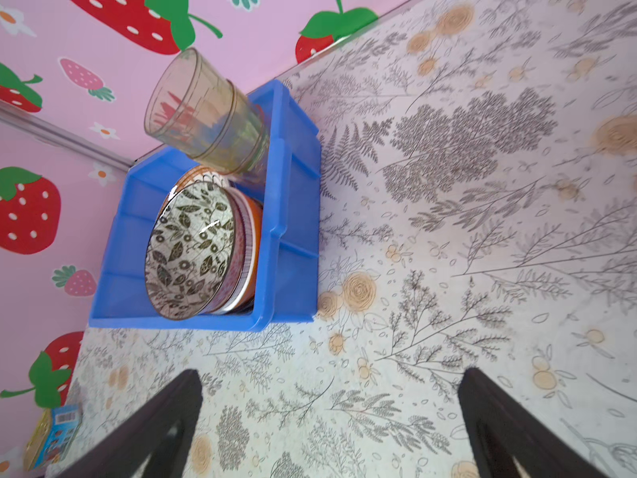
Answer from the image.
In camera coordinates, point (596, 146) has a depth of 194 mm.
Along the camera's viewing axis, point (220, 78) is 247 mm out.
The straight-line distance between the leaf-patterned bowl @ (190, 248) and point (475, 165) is 298 mm.
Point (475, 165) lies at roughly 242 mm from the camera.
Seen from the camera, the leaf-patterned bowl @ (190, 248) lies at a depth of 296 mm.
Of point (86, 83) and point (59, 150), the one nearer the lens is point (86, 83).
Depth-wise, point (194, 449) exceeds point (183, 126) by 131 mm.
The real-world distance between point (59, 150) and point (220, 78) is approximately 746 mm.
